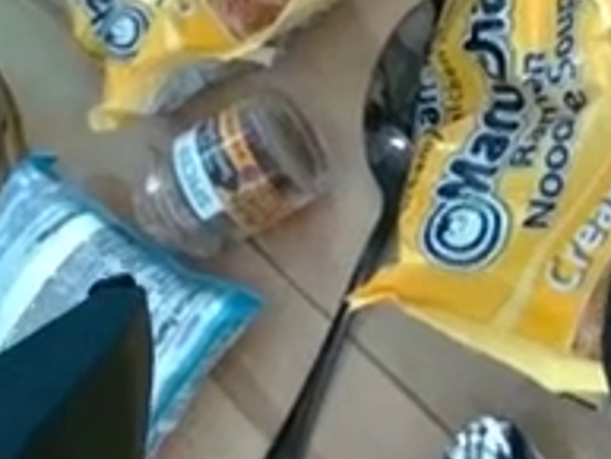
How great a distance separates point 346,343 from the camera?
341mm

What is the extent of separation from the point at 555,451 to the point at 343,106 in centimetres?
13.3

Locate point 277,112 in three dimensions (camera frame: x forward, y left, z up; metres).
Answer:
(0.329, 0.009, 0.038)

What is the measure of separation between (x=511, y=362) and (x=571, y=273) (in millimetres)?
28

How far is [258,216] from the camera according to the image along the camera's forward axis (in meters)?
0.331

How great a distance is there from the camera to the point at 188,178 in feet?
1.082

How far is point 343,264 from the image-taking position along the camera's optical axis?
34.7 centimetres

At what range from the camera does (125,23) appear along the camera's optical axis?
1.169ft

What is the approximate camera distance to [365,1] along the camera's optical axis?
14.19 inches

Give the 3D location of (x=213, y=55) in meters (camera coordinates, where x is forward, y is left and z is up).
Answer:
(0.348, 0.031, 0.059)

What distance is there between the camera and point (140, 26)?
1.159 ft

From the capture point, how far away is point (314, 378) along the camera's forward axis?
13.45 inches

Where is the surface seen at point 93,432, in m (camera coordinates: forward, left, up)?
(0.085, 0.017, -0.016)

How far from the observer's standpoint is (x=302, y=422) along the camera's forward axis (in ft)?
1.123

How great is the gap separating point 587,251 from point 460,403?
7.9 cm

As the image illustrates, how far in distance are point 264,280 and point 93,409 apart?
10.83 inches

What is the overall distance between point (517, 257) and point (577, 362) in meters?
0.034

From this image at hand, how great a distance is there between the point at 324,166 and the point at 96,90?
11.8cm
